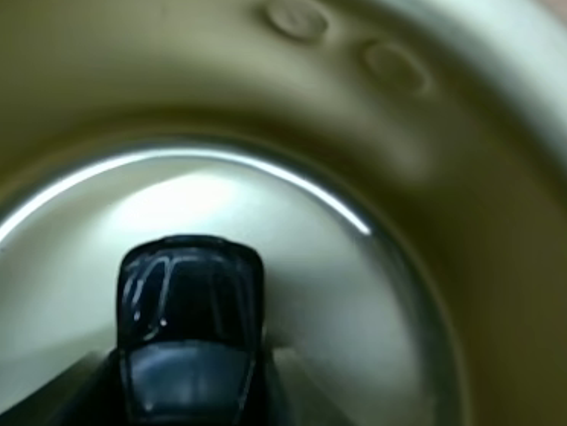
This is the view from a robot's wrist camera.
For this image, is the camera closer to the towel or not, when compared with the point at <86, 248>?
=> I can't see the towel here.
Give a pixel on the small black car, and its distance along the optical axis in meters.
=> <191, 327>, 0.104 m
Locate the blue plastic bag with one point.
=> I can't spot any blue plastic bag.
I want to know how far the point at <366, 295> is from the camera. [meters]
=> That's 0.130 m.
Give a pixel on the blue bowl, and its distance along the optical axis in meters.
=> I don't see the blue bowl anywhere in the frame.
